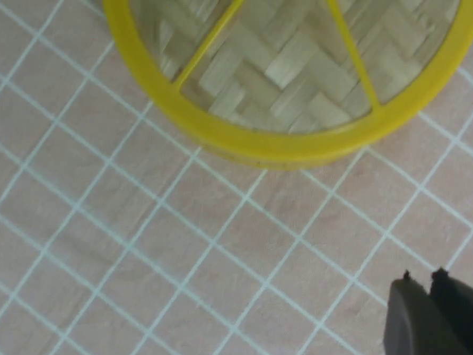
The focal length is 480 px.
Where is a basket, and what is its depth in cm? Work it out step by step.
Location: (285, 78)
Endpoints: (140, 84), (444, 84)
Size in pixels = 444 - 140 = 304 px
True size ≈ 17.5 cm
Depth = focal length × true size / size in pixels = 480 × 17.5 / 304 = 27.6 cm
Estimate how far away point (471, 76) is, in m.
0.35
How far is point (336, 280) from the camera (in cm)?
35.0
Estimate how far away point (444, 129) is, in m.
0.35
